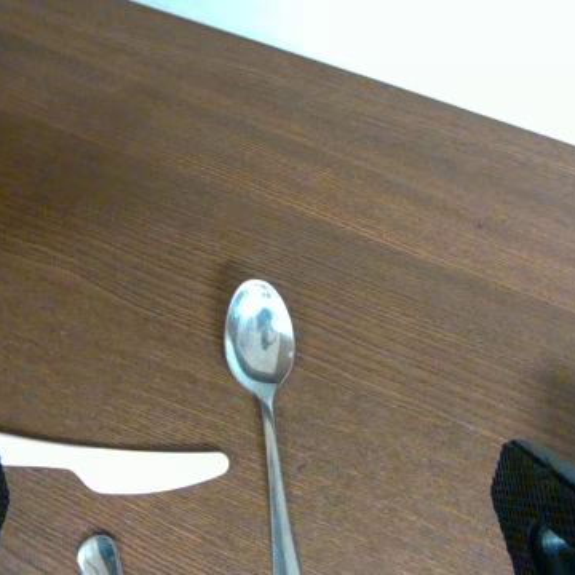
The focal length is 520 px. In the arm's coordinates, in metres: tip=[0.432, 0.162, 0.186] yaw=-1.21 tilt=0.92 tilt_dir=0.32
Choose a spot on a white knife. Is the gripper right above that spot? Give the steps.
White knife: at (118, 471)
Where the gripper would land: (229, 522)
Offset right in the picture ≈ -0.059 m
Offset up in the picture ≈ 0.024 m
Picture right, in the arm's axes = (cos(yaw), sin(yaw)) = (cos(-1.21), sin(-1.21)) = (0.353, -0.936)
Picture up, in the arm's axes = (-sin(yaw), cos(yaw)) = (0.936, 0.353)
Move = offset right × picture right + offset up × picture up = -0.059 × (0.353, -0.936) + 0.024 × (0.936, 0.353) = (0.002, 0.064) m
Goal = tip + move = (0.432, 0.162) + (0.002, 0.064) = (0.434, 0.226) m
Length of the move = √(0.002² + 0.064²) = 0.064 m
Lined up (within 0.02 m)? 0.064 ≥ 0.02, so no
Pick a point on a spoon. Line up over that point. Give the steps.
Spoon: at (257, 328)
Where the gripper would land: (229, 522)
Offset right in the picture ≈ 0.013 m
Offset up in the picture ≈ 0.101 m
Picture right, in the arm's axes = (cos(yaw), sin(yaw)) = (cos(-1.21), sin(-1.21)) = (0.353, -0.936)
Picture up, in the arm's axes = (-sin(yaw), cos(yaw)) = (0.936, 0.353)
Move = offset right × picture right + offset up × picture up = 0.013 × (0.353, -0.936) + 0.101 × (0.936, 0.353) = (0.099, 0.023) m
Goal = tip + move = (0.432, 0.162) + (0.099, 0.023) = (0.531, 0.185) m
Length of the move = √(0.099² + 0.023²) = 0.102 m
Lined up to begin with (within 0.02 m)? 0.102 ≥ 0.02, so no
